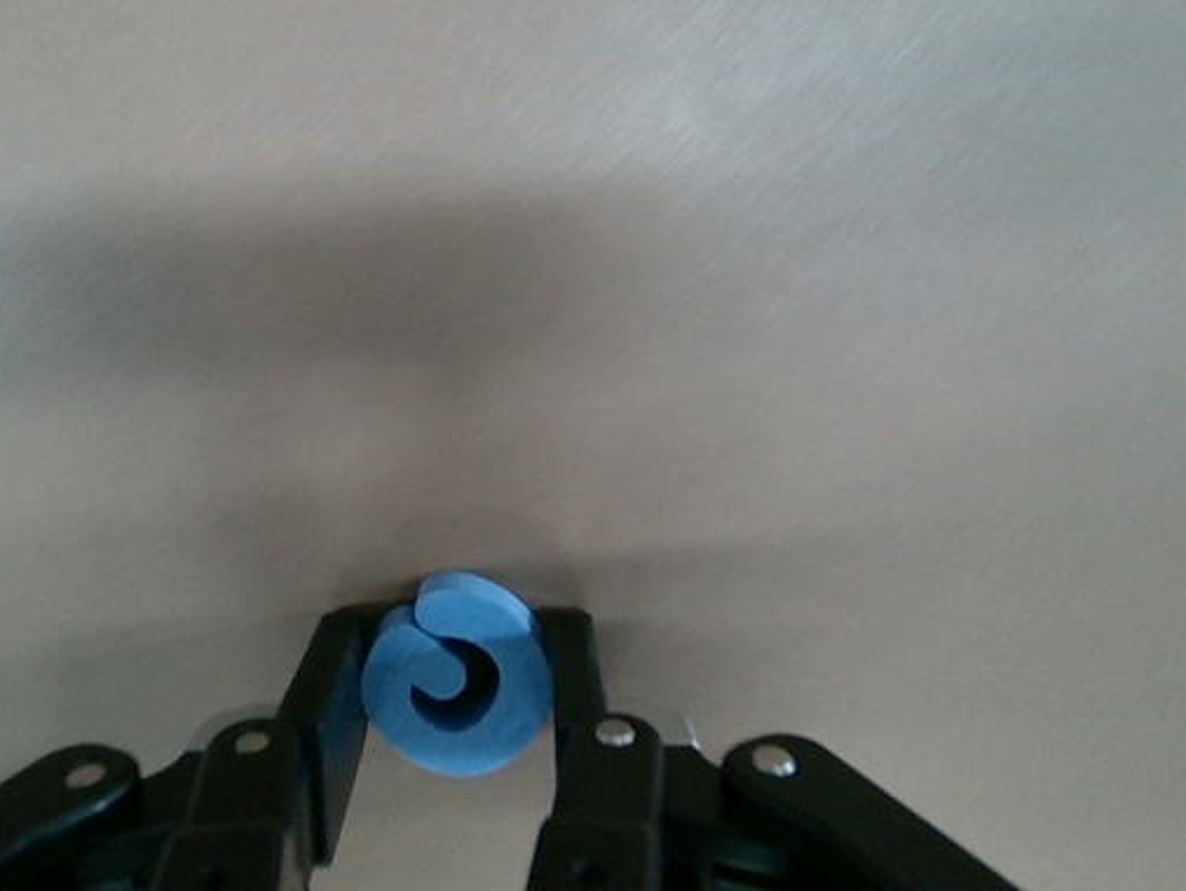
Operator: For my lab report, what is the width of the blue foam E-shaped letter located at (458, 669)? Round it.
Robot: Roughly 0.03 meters.
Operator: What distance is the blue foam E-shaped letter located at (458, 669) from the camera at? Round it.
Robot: Close to 0.15 meters.
